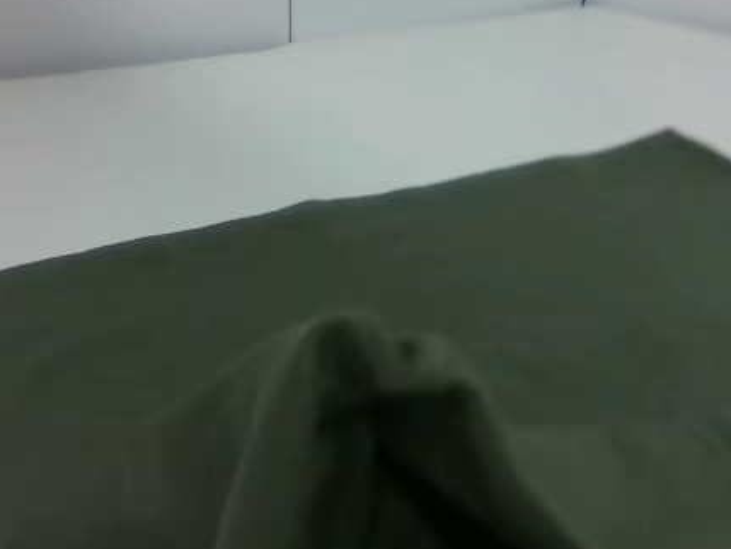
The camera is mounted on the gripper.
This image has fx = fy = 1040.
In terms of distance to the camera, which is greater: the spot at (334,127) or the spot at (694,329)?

The spot at (334,127).

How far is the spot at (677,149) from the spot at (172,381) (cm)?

43.0 cm.

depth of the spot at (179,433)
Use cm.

37.9 cm.

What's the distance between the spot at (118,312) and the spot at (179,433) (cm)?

10.8 cm.

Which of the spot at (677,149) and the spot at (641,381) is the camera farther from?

The spot at (677,149).

